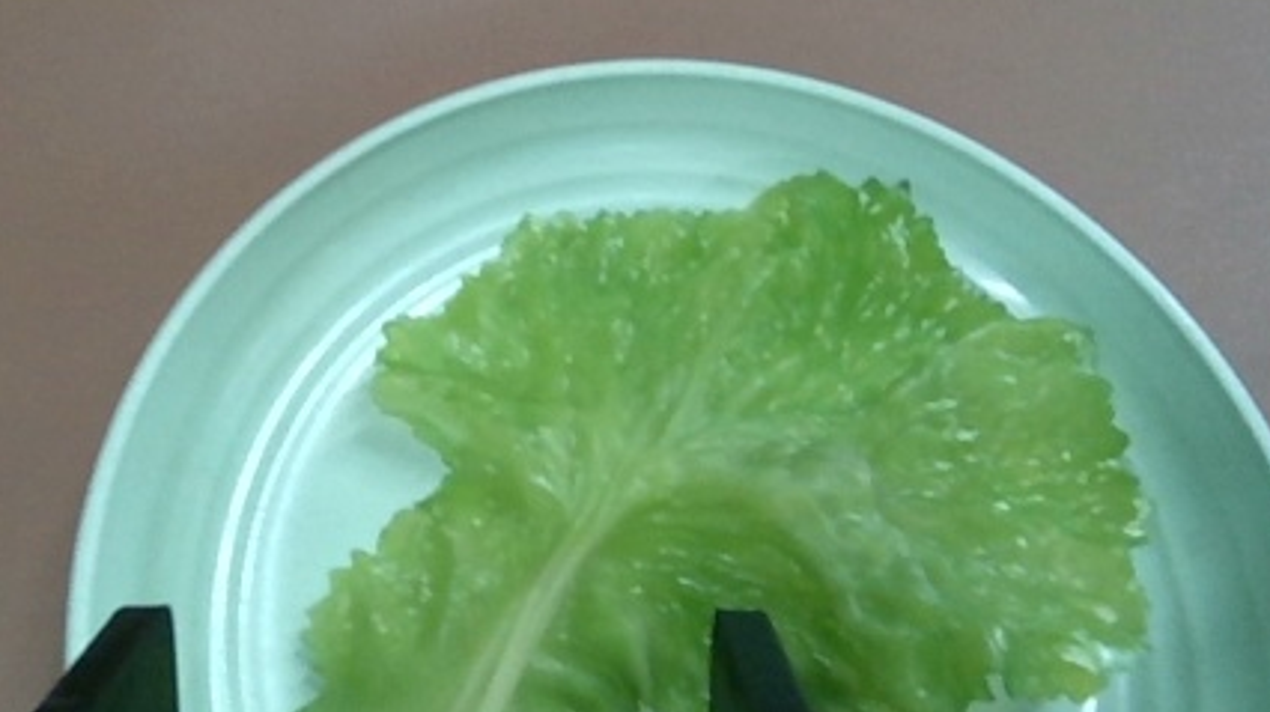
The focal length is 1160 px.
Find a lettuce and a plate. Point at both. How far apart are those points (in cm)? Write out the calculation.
Lettuce: at (743, 490), depth: about 18.2 cm
Plate: at (222, 430), depth: about 20.3 cm
Gap in the image plane: about 8.8 cm
Depth gap = 20.3 - 18.2 = 2.1 cm
Straight-line distance = sqrt(gap in the image plane^2 + depth gap^2) = sqrt(8.8^2 + 2.1^2) = 9.0 cm
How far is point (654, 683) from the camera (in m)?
0.181
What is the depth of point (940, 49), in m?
0.273
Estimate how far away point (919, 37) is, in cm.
27.4
